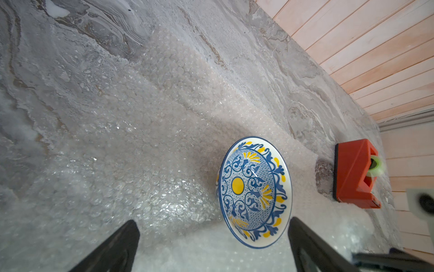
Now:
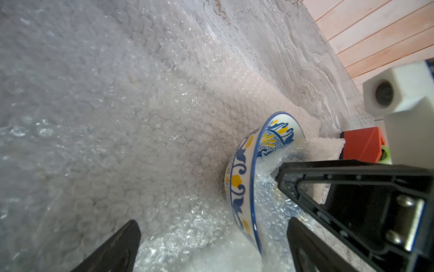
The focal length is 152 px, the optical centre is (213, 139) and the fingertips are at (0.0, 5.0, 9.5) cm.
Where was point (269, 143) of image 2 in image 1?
[255, 160]
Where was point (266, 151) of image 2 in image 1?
[255, 166]
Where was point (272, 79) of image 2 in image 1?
[263, 104]
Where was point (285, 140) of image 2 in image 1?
[266, 157]
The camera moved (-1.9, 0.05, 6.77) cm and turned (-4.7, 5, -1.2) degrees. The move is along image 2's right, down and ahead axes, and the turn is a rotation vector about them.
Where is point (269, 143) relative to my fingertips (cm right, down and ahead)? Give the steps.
Match in image 1: (255, 160)
Lens distortion: small
Without the rotation = (255, 160) rotated by (4.7, -5, 1.2) degrees = (240, 148)
Parallax in x = 240 − 269 = -29 px
Pixels from centre = 240 − 213 = 27 px
Depth = (focal length × move right − pixels from centre × move ahead) / parallax = (152 × (-1.9) − 27 × 6.77) / (-29) = (-288.8 − 182.79) / (-29) = -471.59 / (-29) = 16.3 cm
Right of the camera = (x − centre x) × depth / focal length = (269 − 213) × 16.3 / 152 = 6.0 cm
Down from the camera = (y − centre y) × depth / focal length = (143 − 139) × 16.3 / 152 = 0.4 cm
Offset = (right, down, depth) − fingertips = (6.0, 0.4, 16.3) − (0.0, 5.0, 9.5) = (6.0, -4.6, 6.8) cm
Is that point where the fingertips would close? no
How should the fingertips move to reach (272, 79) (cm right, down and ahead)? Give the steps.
Match in image 1: (263, 104)
Lens distortion: small
Without the rotation = (263, 104) rotated by (4.7, -5, 1.2) degrees = (250, 93)
Parallax in x = 250 − 272 = -22 px
Pixels from centre = 250 − 213 = 37 px
Depth = (focal length × move right − pixels from centre × move ahead) / parallax = (152 × (-1.9) − 37 × 6.77) / (-22) = (-288.8 − 250.49) / (-22) = -539.29 / (-22) = 24.5 cm
Right of the camera ≈ 9.6 cm
Down from the camera ≈ -9.0 cm
Offset = (right, down, depth) − fingertips = (9.6, -9.0, 24.5) − (0.0, 5.0, 9.5) = (9.6, -14.0, 15.0) cm
Is that point where the fingertips would close? no
